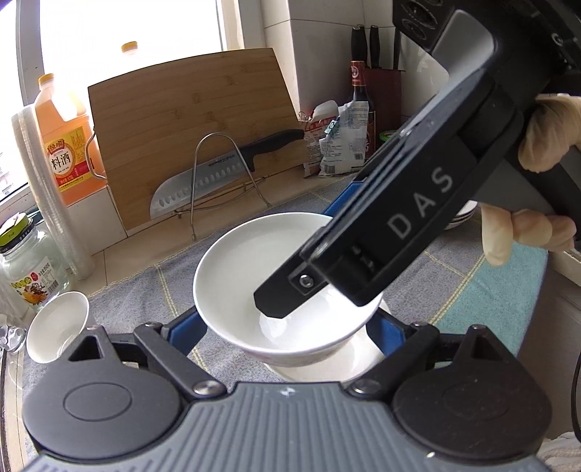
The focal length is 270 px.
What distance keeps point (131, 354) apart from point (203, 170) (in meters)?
0.35

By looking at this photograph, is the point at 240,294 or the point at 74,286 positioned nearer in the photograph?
the point at 240,294

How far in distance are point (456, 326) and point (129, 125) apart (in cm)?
50.2

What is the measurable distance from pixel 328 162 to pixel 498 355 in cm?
50.9

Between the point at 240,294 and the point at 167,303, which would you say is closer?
the point at 240,294

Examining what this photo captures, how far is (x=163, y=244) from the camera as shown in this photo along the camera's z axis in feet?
1.34

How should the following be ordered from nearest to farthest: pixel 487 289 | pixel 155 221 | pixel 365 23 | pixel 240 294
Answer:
pixel 240 294
pixel 487 289
pixel 155 221
pixel 365 23

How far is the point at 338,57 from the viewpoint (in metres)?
0.53

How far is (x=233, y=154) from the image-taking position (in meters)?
0.41

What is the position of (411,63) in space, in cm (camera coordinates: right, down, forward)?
(29.9, -43.2, 49.4)

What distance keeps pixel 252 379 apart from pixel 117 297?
223 millimetres

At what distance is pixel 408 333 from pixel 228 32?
70.0 centimetres

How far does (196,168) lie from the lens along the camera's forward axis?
38.2 cm

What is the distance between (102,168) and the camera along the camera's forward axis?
37.6 cm

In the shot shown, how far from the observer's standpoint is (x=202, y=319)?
135 mm

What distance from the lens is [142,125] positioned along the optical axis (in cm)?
34.1

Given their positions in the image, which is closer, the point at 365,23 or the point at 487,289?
the point at 487,289

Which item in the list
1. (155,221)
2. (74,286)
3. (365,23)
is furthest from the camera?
(365,23)

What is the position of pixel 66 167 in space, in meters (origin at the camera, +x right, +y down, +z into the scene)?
(-0.367, -0.126, 0.326)

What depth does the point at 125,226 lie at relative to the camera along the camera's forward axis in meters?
0.35

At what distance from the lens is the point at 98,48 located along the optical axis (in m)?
0.34

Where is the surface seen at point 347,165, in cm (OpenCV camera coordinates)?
(12.5, -16.1, 53.5)

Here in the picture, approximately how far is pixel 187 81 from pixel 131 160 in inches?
6.28
